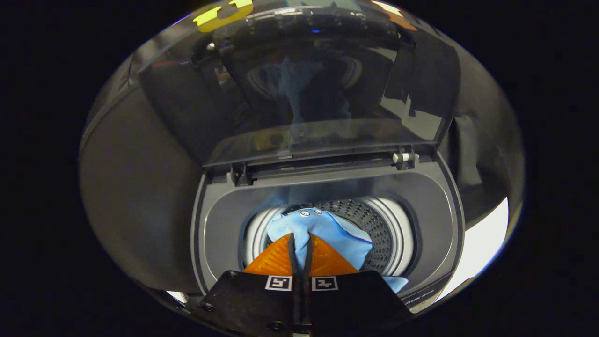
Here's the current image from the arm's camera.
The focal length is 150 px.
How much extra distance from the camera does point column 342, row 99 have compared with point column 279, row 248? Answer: Roughly 0.042 m
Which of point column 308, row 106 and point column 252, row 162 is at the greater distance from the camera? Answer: Point column 252, row 162
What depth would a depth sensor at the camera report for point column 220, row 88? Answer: Roughly 0.119 m
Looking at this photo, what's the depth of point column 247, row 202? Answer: Roughly 0.228 m
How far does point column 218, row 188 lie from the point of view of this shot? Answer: Roughly 0.218 m
